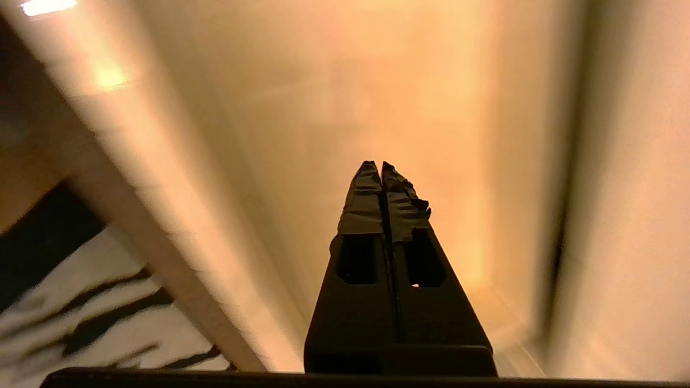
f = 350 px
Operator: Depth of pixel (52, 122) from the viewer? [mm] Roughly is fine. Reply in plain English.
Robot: Somewhere near 457mm.
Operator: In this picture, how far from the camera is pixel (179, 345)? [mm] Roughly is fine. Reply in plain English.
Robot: 709mm.
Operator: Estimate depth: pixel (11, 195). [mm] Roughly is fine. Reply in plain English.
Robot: Roughly 479mm from the viewpoint.
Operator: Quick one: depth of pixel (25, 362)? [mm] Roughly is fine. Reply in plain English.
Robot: The camera is 599mm from pixel (25, 362).
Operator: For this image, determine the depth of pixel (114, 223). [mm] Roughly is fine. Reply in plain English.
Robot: It's about 546mm away.
